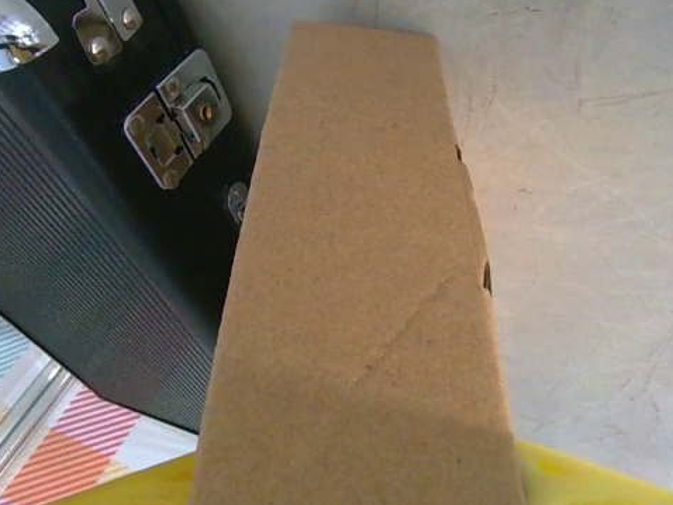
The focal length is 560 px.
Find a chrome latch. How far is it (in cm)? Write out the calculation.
Location: (171, 128)
Edges: (154, 92), (209, 144)
Size in the image = √((209 - 154)² + (144 - 92)²) = 76 px
True size ≈ 2.4 cm
Depth = focal length × true size / size in the image = 560 × 2.4 / 76 = 17.7 cm
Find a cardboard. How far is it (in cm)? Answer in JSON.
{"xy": [358, 469], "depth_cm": 6.8}
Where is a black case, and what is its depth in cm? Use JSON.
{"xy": [48, 204], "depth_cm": 17.6}
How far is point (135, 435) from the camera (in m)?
0.699
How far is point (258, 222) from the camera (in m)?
0.093
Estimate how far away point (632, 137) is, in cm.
15.2
